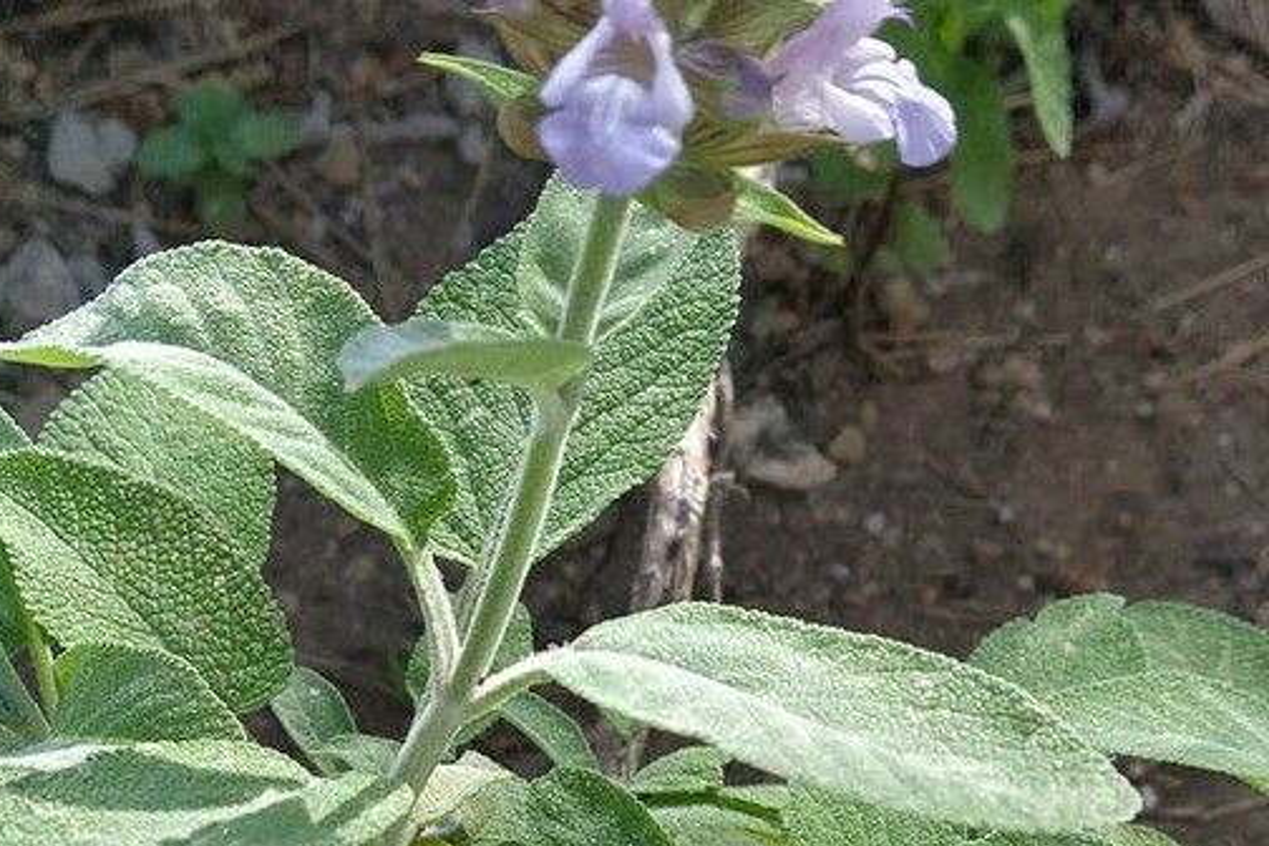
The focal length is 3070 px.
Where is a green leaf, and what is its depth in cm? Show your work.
Location: (847, 716)
Edges: (550, 655), (1134, 796)
Size in pixels = √((1134 - 550)² + (796 - 655)²) = 601 px
Real size ≈ 6.2 cm
Depth = focal length · real size / size in pixels = 3070 · 6.2 / 601 = 31.7 cm
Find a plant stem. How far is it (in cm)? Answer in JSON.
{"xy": [499, 565], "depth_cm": 34.6}
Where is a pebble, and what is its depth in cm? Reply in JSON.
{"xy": [31, 285], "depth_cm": 63.6}
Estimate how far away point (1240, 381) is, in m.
0.658
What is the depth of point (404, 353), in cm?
29.0
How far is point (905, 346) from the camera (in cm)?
66.2
